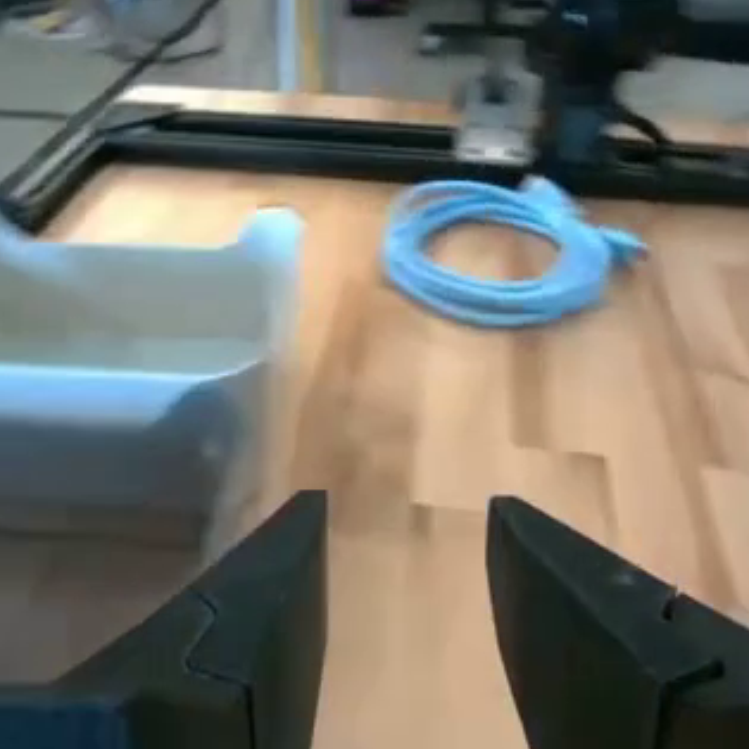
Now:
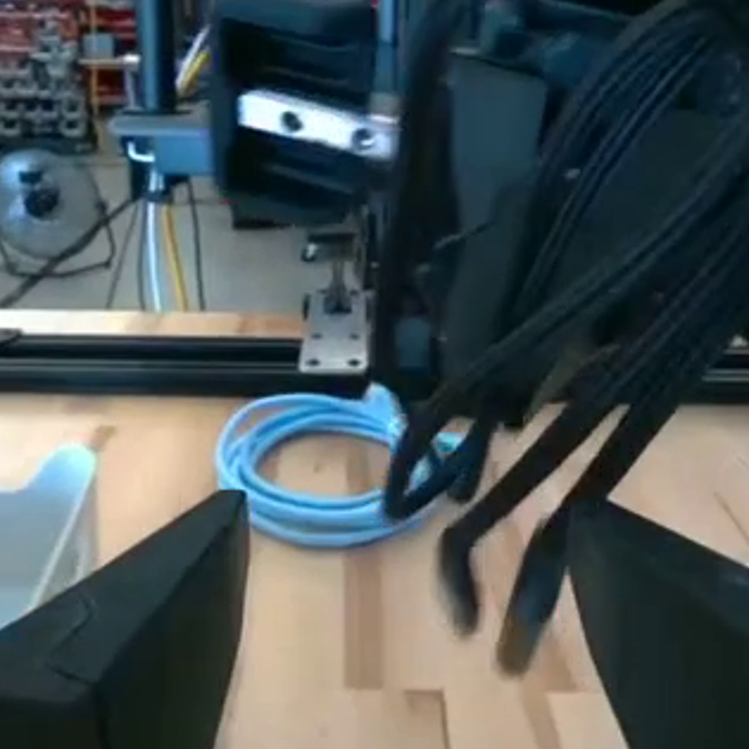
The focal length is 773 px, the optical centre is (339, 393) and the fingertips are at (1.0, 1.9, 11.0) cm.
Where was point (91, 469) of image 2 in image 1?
[296, 232]
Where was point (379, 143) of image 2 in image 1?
out of view
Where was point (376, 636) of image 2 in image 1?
[542, 405]
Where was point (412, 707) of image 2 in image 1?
[575, 468]
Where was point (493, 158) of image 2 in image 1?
out of view
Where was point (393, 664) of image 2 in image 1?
[558, 430]
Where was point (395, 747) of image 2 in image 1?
[560, 499]
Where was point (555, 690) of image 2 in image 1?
[708, 465]
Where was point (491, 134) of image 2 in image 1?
out of view
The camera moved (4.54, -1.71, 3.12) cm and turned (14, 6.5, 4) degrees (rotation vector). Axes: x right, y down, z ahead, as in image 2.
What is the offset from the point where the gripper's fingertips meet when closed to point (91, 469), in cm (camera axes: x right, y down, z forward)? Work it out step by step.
Match in image 1: (296, 232)
Lens distortion: small
Corrected for the turn = (296, 232) rotated by (-14, -6.5, -4) degrees = (204, 429)
Shift in x = 204 - 91 = 113 px
Pixels from centre = 204 - 339 = -135 px
Depth = (focal length × move right - pixels from centre × move ahead) / shift = (773 × 4.54 - (-135) × 3.12) / 113 = (3509.42 - (-421.2)) / 113 = 3930.62 / 113 = 34.8 cm
Right of the camera = (x - centre x) × depth / focal length = (91 - 339) × 34.8 / 773 = -11.2 cm
Down from the camera = (y - centre y) × depth / focal length = (469 - 393) × 34.8 / 773 = 3.4 cm
From the fingertips = (right, down, depth) - fingertips = (-11.2, 3.4, 34.8) - (1.0, 1.9, 11.0) = (-12.2, 1.5, 23.8) cm
Is that point where the fingertips would close? no
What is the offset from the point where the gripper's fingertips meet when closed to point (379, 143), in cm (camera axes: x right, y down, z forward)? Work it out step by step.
Match in image 1: out of view, so can't triangulate
Depth ≈ 19.6 cm
Right of the camera = (x - centre x) × depth / focal length = (379 - 339) × 19.6 / 773 = 1.0 cm
Down from the camera = (y - centre y) × depth / focal length = (143 - 393) × 19.6 / 773 = -6.3 cm
From the fingertips = (right, down, depth) - fingertips = (1.0, -6.3, 19.6) - (1.0, 1.9, 11.0) = (0.0, -8.2, 8.6) cm
Is that point where the fingertips would close? no
